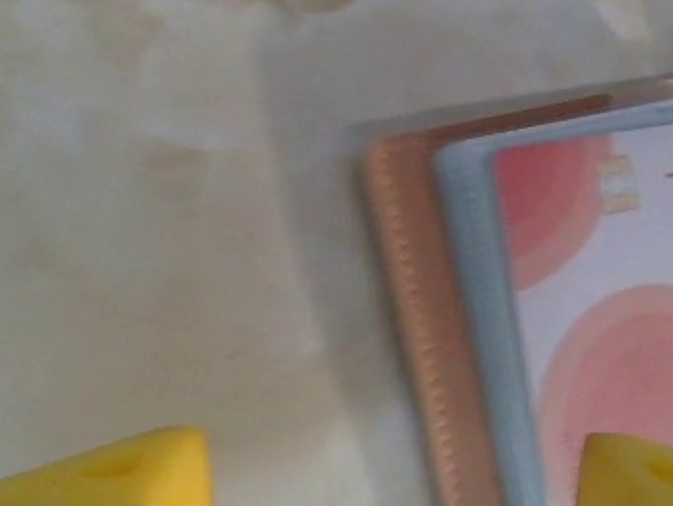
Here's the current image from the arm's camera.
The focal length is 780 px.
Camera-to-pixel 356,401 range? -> 15.5 cm
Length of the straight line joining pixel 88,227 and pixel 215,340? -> 3.1 cm
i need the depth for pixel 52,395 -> 14.2 cm
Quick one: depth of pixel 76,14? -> 14.3 cm
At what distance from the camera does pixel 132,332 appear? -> 14.5 cm
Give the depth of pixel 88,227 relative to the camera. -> 14.4 cm
